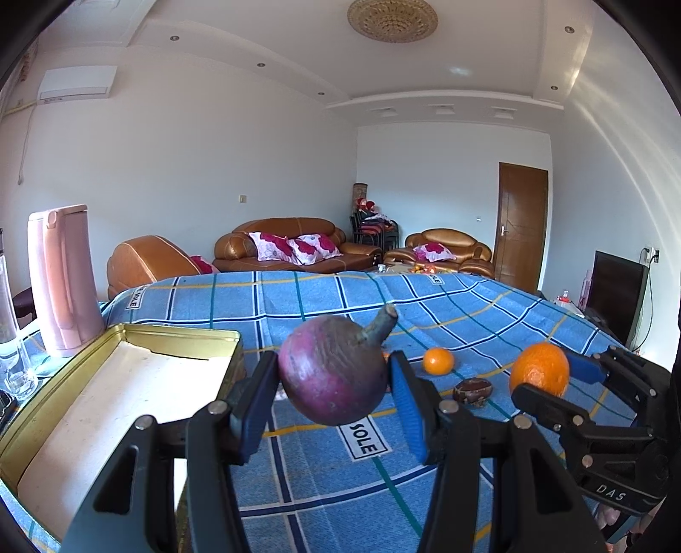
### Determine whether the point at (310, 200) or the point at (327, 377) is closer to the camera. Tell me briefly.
The point at (327, 377) is closer to the camera.

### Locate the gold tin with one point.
(128, 336)

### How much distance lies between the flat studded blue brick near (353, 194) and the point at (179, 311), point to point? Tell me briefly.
The camera can't see the flat studded blue brick from here.

